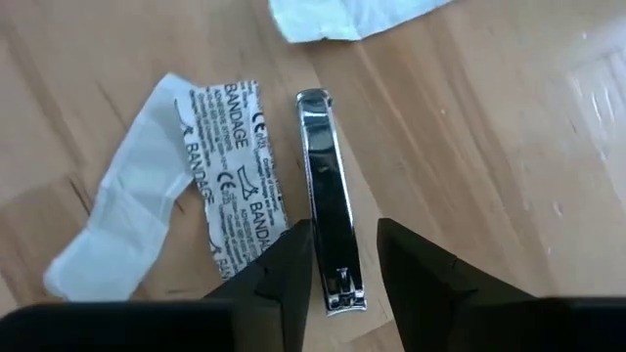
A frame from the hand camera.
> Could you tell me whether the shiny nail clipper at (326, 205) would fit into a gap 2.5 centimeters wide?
yes
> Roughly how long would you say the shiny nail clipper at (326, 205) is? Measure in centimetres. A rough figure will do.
8 centimeters
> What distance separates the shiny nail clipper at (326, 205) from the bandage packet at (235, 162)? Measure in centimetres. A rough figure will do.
4 centimeters
